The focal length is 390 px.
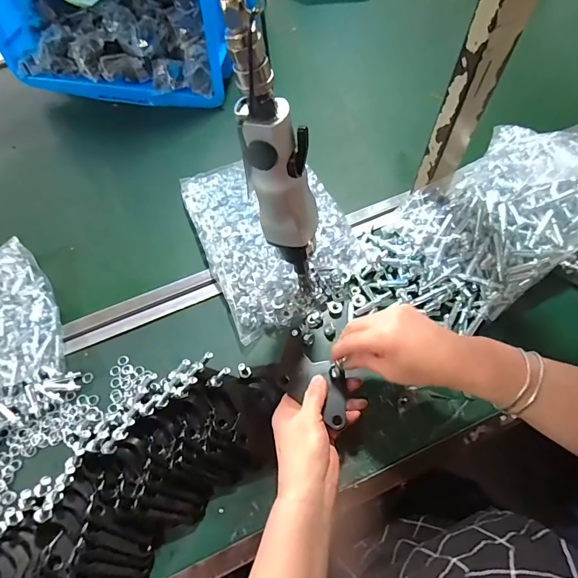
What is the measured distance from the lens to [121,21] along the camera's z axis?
63.6 centimetres

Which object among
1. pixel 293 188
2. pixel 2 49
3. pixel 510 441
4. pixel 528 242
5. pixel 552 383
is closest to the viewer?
pixel 293 188

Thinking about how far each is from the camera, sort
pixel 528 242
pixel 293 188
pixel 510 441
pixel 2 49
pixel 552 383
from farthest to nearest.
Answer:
1. pixel 2 49
2. pixel 510 441
3. pixel 528 242
4. pixel 552 383
5. pixel 293 188

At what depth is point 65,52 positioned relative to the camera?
0.655m

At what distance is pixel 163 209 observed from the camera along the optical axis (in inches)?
24.20

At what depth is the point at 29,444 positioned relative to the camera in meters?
0.428

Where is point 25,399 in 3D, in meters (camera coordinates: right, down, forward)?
(-0.298, 0.125, 0.437)

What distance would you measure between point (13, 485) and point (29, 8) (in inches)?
29.22

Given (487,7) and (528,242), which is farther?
(528,242)

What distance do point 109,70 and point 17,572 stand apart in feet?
2.305

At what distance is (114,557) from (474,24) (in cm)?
57.6

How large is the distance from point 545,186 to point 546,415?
0.279 m

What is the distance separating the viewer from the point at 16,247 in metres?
0.516

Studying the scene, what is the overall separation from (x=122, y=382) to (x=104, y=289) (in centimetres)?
14.9

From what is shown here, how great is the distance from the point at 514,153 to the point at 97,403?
0.600 metres

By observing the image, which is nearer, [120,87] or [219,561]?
[219,561]

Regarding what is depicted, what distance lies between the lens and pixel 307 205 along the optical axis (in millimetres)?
344

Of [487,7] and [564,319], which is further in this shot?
[564,319]

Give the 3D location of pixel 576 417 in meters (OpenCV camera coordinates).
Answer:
(0.261, 0.117, 0.350)

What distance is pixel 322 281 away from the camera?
486 millimetres

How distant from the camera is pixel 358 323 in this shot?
0.376 m

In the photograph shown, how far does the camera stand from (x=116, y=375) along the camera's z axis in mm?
460

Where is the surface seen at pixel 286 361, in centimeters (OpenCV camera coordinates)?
(-0.3, 8.1, 42.8)
